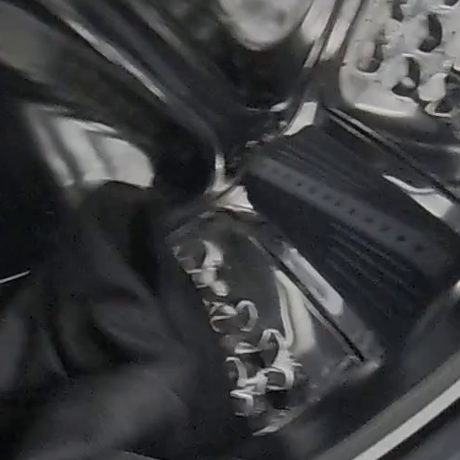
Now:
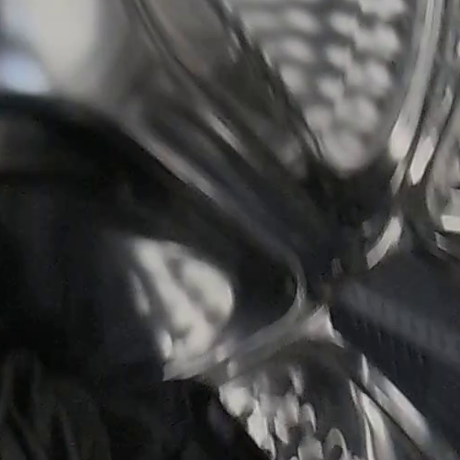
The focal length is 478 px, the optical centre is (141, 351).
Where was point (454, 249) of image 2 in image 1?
[363, 126]
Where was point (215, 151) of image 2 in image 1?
[131, 28]
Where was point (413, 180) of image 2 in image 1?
[327, 60]
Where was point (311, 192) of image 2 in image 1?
[225, 68]
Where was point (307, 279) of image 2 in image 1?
[223, 154]
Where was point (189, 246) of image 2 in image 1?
[109, 122]
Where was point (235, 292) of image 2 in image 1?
[154, 166]
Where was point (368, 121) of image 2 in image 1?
[285, 1]
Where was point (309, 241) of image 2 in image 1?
[225, 116]
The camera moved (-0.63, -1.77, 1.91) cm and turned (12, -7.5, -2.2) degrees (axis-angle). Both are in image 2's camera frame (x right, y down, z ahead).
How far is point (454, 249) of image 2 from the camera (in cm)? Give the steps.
Match in image 1: (363, 126)
Lens distortion: too large to triangulate
Depth ≈ 24.1 cm
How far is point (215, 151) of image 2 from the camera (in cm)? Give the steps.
Match in image 1: (131, 28)
Lens distortion: too large to triangulate
Depth ≈ 21.5 cm
